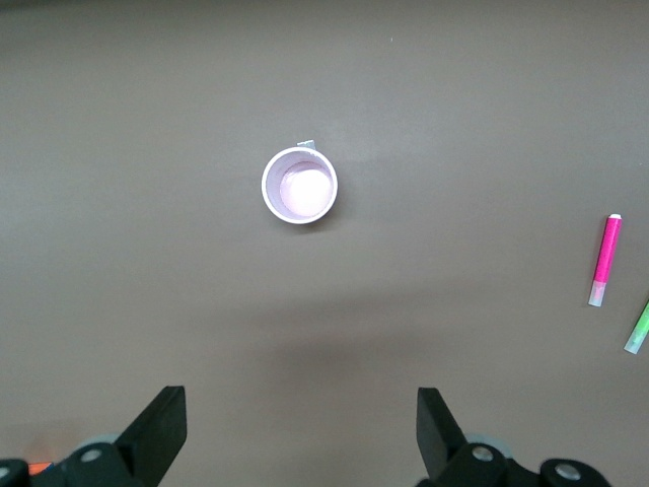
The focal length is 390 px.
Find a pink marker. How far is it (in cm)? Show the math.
Pixel: (605, 261)
Endpoints: (594, 305), (615, 214)
Span in the image = √((615 − 594)² + (305 − 214)²) = 93 px
Actual span ≈ 13.0 cm
Depth = focal length × actual span ÷ span in the image = 390 × 13.0 ÷ 93 = 54.5 cm
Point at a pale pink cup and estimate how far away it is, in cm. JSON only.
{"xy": [300, 185], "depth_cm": 54.7}
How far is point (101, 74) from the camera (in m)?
0.555
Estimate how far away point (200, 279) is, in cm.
57.6
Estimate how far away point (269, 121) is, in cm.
55.2
